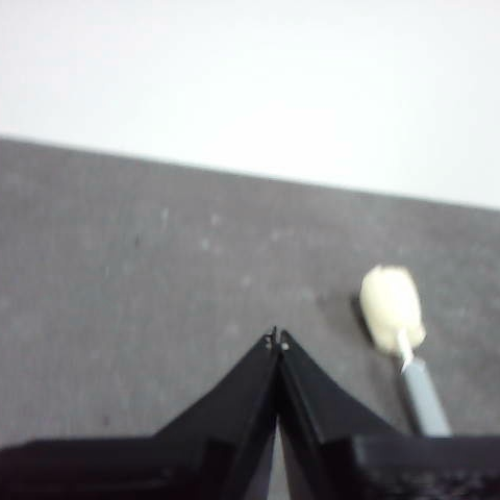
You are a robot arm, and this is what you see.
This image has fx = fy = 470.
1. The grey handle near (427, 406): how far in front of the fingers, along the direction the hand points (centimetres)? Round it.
18
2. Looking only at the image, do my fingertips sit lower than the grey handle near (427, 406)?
no
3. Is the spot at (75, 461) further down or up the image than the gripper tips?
down
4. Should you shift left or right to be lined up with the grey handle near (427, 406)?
right
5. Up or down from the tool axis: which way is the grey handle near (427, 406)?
down
